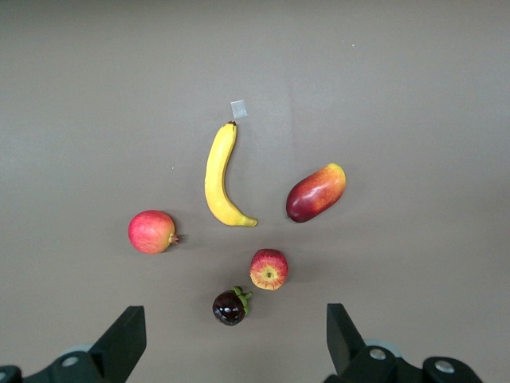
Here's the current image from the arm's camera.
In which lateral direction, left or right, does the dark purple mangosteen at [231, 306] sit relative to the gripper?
Left!
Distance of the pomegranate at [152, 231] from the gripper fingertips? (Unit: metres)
That's about 0.396 metres.
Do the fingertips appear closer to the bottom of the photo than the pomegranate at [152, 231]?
Yes.
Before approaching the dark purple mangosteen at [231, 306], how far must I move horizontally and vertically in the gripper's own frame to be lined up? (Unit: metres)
It's 0.036 metres to the left and 0.168 metres down in the gripper's frame.
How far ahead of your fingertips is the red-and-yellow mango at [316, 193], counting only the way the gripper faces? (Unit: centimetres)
Something like 34.8 centimetres.
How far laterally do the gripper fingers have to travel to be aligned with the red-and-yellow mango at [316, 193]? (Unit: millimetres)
It comes to 107 millimetres to the right.
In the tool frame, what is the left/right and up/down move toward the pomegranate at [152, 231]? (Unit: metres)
The alignment correction needed for the pomegranate at [152, 231] in the gripper's frame is 0.168 metres to the left and 0.032 metres down.
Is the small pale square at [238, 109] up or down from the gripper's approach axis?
For pointing at the small pale square at [238, 109], the required vertical shift in the gripper's frame is up.
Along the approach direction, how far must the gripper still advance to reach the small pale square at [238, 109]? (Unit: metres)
0.408 metres ahead.
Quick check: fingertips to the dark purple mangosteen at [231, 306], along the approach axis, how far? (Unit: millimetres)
Approximately 367 millimetres.
